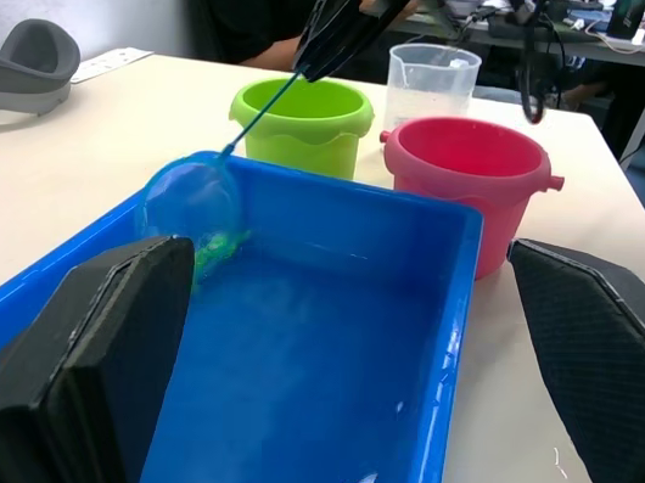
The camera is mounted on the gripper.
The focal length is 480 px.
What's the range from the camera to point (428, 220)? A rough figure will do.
27cm
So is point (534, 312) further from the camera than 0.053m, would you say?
yes
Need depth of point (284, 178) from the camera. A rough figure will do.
29cm
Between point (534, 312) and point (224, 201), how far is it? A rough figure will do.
24cm
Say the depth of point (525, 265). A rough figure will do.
9cm
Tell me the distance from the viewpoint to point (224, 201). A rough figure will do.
30cm
